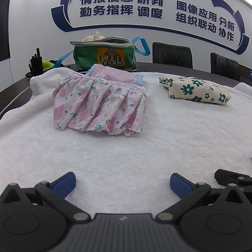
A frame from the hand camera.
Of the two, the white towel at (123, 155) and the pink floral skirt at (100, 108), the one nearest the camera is the white towel.
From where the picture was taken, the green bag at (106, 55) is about 22.5 inches away.
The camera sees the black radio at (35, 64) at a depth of 21.1 inches.
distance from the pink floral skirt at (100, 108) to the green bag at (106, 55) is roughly 17.6 inches
